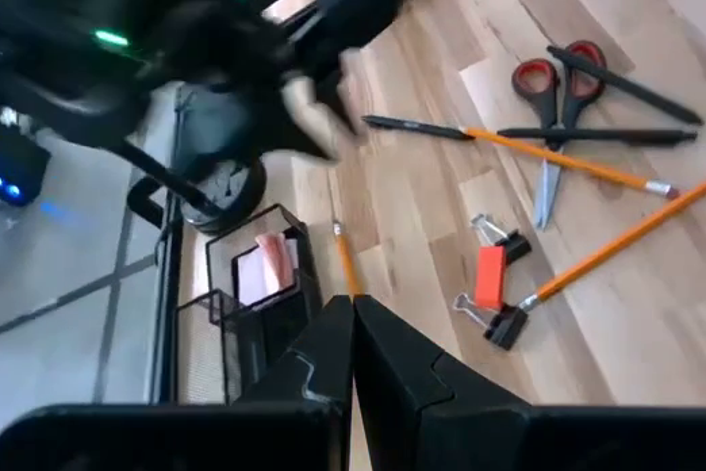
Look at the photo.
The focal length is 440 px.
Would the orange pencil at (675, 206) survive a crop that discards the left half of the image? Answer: yes
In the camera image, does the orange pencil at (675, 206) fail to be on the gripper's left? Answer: yes
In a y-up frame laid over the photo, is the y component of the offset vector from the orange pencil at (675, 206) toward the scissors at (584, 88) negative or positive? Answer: positive
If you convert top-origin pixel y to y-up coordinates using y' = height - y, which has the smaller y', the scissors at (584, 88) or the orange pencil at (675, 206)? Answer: the orange pencil
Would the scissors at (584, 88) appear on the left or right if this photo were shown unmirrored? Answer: right
